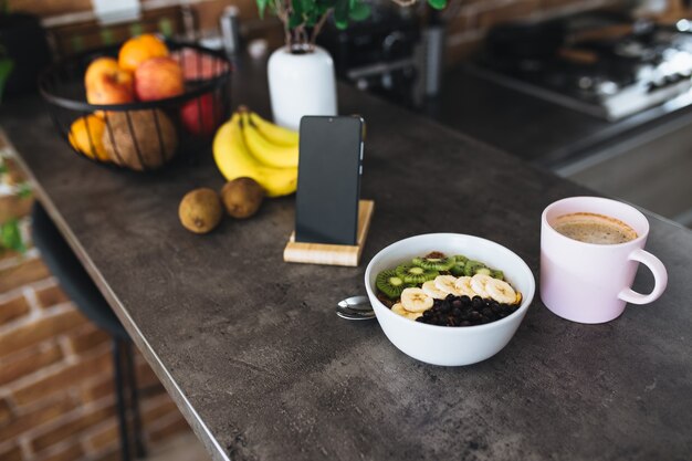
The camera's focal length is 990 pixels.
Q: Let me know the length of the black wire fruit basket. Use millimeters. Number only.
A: 226
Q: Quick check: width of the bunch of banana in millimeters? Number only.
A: 118
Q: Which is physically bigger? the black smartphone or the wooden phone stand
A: black smartphone
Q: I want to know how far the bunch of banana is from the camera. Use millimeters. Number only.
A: 1254
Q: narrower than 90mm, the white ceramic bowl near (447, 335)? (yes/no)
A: no
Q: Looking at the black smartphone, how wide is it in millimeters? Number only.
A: 68
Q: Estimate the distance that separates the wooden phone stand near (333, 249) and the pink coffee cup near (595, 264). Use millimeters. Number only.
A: 293
